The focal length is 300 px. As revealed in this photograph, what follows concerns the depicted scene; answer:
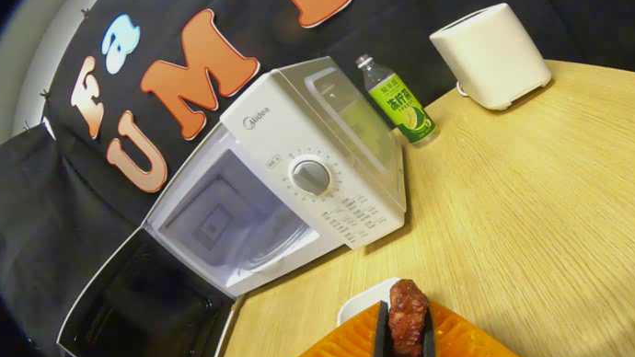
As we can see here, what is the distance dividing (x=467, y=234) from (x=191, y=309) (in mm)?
478

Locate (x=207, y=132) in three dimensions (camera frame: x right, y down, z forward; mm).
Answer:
(-337, -147, 829)

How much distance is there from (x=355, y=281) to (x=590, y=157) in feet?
0.98

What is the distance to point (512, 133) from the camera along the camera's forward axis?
12.72 inches

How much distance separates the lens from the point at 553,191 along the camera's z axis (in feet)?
0.66

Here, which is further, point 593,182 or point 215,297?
point 215,297

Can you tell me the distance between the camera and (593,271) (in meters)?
0.12

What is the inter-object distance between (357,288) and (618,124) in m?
0.36

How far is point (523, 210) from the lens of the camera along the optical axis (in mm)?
216

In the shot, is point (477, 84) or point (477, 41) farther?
point (477, 84)

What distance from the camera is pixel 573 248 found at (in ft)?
0.48

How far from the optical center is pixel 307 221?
0.38 metres

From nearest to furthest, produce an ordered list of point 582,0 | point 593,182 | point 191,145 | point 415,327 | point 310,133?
point 415,327, point 593,182, point 310,133, point 582,0, point 191,145

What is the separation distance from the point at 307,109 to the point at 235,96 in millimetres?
544

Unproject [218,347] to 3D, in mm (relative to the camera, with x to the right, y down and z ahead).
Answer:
(-198, 322, 409)

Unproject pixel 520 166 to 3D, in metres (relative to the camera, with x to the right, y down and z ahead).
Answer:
(0.218, -0.014, 0.264)

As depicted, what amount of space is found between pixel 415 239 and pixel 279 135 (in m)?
0.19

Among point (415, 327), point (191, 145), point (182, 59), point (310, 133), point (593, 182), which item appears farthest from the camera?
point (191, 145)

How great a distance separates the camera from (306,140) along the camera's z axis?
29.4cm

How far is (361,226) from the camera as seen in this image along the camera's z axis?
33.1cm

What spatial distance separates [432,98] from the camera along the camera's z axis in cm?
68.2

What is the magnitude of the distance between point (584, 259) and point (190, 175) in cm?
44.8

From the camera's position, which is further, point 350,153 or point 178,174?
point 178,174
